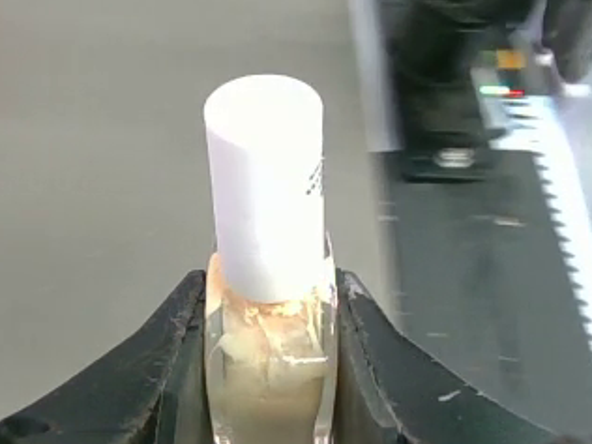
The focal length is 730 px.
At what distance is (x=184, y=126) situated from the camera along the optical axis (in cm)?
45.7

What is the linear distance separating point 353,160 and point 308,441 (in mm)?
358

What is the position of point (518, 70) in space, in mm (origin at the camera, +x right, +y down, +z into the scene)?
(160, -110, 532)

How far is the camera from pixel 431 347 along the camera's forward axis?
1.340 ft

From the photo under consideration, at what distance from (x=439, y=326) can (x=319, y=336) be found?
31.6 centimetres

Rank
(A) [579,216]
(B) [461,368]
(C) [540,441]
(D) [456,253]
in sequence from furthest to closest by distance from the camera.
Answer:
(A) [579,216]
(D) [456,253]
(B) [461,368]
(C) [540,441]

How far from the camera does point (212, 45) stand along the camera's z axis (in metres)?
0.496

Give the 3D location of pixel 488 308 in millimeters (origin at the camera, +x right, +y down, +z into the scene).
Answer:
(110, 49, 426)

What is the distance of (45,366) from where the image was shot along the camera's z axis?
0.367 meters

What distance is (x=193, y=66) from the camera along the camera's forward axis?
0.483m

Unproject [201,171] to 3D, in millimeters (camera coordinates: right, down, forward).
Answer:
(-58, -31, 443)

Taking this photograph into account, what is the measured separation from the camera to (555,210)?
0.471m

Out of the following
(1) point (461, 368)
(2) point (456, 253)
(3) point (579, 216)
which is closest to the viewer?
(1) point (461, 368)

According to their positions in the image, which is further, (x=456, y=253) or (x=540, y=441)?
(x=456, y=253)

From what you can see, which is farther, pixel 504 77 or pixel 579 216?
pixel 504 77

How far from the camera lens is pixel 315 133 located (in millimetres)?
93

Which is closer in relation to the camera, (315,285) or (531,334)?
(315,285)

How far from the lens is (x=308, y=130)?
92mm

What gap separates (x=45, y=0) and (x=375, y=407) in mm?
477

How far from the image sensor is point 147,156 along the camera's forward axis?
0.441 m

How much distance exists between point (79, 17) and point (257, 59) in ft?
0.408

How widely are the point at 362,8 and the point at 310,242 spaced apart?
18.35 inches

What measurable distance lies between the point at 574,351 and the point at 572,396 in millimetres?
27
